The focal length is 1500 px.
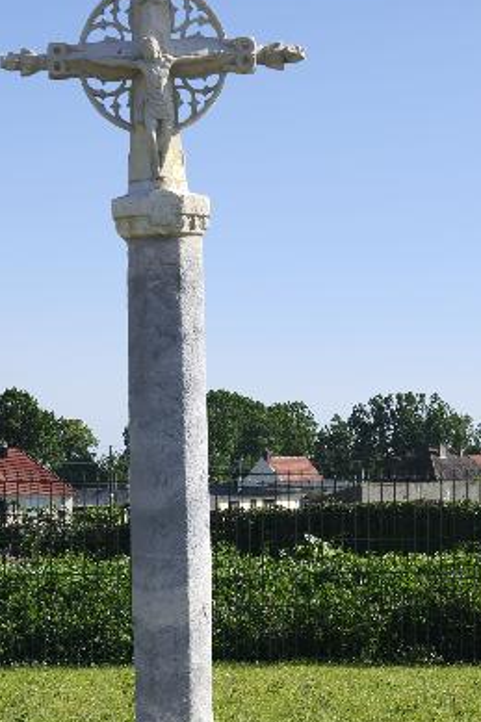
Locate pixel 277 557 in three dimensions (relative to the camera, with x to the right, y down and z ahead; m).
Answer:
(0.41, 2.17, 16.51)

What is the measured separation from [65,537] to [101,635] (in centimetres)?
160

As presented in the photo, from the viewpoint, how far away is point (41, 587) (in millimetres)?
15247

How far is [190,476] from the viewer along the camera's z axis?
5.65 metres

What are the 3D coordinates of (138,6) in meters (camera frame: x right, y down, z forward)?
(-0.39, -1.36, 5.88)

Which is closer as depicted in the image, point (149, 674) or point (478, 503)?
point (149, 674)

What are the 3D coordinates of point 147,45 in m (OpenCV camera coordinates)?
(-0.35, -1.20, 5.81)

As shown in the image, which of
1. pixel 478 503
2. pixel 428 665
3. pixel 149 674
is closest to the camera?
pixel 149 674

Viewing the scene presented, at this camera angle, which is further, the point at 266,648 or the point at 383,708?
the point at 266,648

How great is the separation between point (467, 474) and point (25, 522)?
5.74 m

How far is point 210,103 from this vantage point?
19.2 ft

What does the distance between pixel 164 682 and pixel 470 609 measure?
10184 mm

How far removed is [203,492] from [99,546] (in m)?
10.8

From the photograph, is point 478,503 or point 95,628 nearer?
point 95,628

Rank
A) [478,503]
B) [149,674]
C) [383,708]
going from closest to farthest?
[149,674] → [383,708] → [478,503]

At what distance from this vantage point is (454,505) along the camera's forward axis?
17.5 metres

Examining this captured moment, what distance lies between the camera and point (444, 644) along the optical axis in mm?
15311

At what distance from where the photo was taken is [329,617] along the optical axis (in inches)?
599

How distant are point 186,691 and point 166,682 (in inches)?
3.3

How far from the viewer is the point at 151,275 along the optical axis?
18.7 ft

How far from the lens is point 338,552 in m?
16.3

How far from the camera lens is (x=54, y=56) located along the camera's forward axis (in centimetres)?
582

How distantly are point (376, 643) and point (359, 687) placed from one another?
6.29 ft
